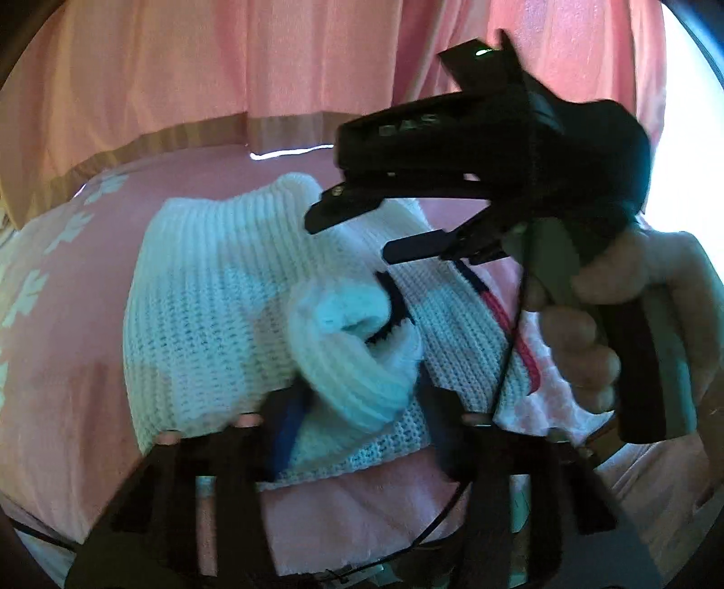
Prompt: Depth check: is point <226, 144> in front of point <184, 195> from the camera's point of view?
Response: no

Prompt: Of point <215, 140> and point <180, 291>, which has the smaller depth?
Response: point <180, 291>

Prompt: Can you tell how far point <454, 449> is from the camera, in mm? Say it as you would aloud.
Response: seventy-one millimetres

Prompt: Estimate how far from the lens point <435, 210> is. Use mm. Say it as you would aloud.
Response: three hundred sixty-six millimetres

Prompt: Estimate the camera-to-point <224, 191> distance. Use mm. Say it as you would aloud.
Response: three hundred forty-three millimetres

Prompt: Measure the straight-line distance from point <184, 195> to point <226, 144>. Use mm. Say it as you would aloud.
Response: one hundred ninety-four millimetres

